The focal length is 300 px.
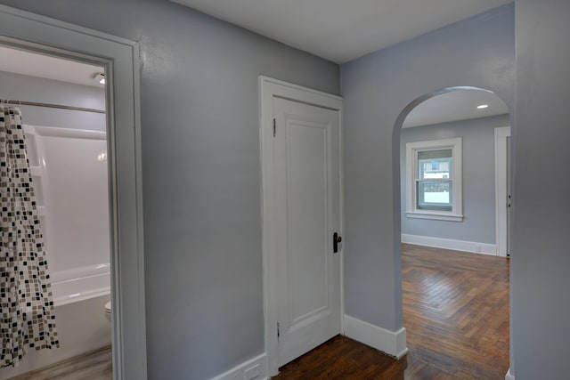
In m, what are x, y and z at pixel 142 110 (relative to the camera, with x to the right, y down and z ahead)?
(-0.73, -0.41, 1.54)

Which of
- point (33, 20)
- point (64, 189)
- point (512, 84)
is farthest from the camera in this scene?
point (64, 189)

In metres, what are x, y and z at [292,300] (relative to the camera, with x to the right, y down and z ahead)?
(0.06, 0.84, 2.27)

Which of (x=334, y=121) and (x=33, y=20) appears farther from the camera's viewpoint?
(x=334, y=121)

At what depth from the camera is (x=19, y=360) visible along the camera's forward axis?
86.5 inches

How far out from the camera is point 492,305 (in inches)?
126

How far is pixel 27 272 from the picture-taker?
2277 mm

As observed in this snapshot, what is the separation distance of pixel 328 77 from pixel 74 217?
281cm

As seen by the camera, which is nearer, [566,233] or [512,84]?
[566,233]

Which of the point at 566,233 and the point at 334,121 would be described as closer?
the point at 566,233

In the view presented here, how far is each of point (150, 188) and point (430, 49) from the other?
204cm

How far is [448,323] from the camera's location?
282cm

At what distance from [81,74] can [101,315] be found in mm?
2149

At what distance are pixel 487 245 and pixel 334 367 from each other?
433cm

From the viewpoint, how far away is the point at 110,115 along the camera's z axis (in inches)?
56.4

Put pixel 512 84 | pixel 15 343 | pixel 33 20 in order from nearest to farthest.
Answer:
pixel 33 20 → pixel 512 84 → pixel 15 343

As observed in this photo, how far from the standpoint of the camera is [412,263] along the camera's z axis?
15.8 feet

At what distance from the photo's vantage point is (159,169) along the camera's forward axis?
1.60 meters

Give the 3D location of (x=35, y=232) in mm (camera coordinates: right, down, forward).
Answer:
(-1930, 330, 2309)

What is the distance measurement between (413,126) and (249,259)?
5.14m

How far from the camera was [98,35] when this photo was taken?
138cm

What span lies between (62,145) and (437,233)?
603cm

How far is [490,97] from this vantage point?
3783 millimetres
